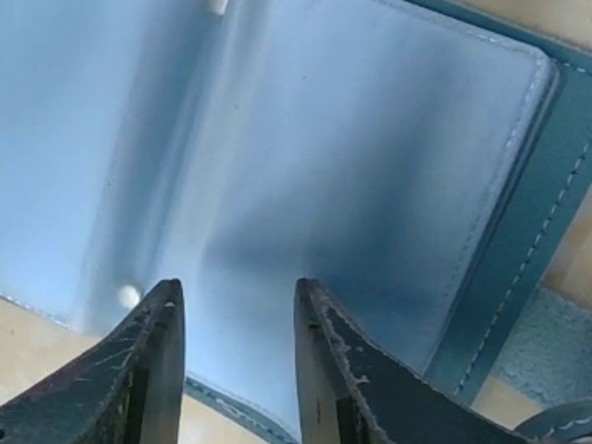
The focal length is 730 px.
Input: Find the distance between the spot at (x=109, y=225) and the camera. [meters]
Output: 0.159
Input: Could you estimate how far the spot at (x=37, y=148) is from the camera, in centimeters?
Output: 15.8
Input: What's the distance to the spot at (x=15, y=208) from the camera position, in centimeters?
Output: 16.5
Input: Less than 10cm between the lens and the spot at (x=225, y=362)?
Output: No.
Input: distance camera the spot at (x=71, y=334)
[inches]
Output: 7.4
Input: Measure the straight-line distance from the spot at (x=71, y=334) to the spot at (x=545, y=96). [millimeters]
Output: 130
